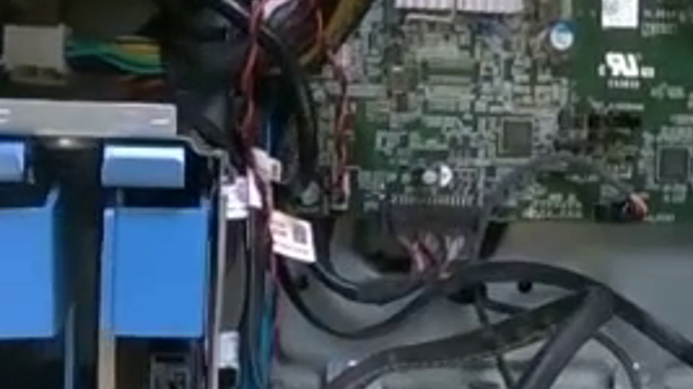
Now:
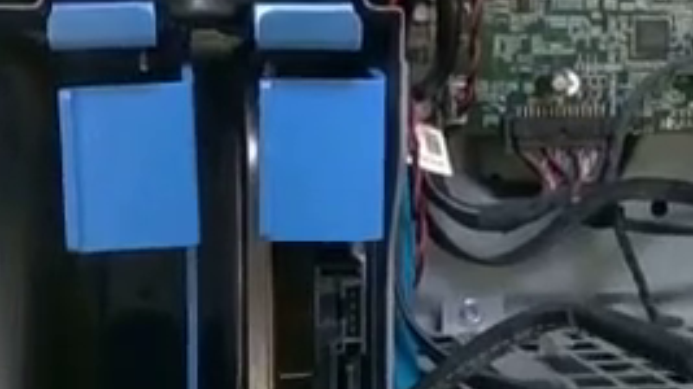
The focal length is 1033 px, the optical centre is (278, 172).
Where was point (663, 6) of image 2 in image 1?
[527, 109]
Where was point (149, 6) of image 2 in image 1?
[20, 147]
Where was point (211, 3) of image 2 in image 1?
[75, 142]
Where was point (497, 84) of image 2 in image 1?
[377, 174]
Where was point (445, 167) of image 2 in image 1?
[309, 254]
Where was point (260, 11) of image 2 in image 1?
[108, 153]
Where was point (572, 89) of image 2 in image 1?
[445, 180]
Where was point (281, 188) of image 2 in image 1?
[120, 294]
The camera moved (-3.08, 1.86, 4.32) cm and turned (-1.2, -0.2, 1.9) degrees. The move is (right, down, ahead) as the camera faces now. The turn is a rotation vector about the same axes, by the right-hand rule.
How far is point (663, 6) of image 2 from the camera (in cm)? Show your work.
In image 1: (527, 109)
Lens distortion: small
Corrected for the turn = (527, 109) rotated by (1.2, 0.2, -1.9) degrees = (529, 79)
Parallax in x = 529 - 663 = -134 px
Pixels from centre = 529 - 278 = 251 px
Depth = (focal length * move right - pixels from centre * move ahead) / parallax = (1033 * (-3.08) - 251 * 4.32) / (-134) = (-3181.64 - 1084.32) / (-134) = -4265.96 / (-134) = 31.8 cm
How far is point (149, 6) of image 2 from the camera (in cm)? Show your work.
In image 1: (20, 147)
Lens distortion: small
Corrected for the turn = (20, 147) rotated by (1.2, 0.2, -1.9) degrees = (23, 134)
Parallax in y = 134 - 6 = 128 px
Pixels from centre = 134 - 172 = -38 px
Depth = (focal length * move down - pixels from centre * move ahead) / parallax = (1033 * 1.86 - (-38) * 4.32) / 128 = (1921.38 - (-164.16)) / 128 = 2085.54 / 128 = 16.3 cm
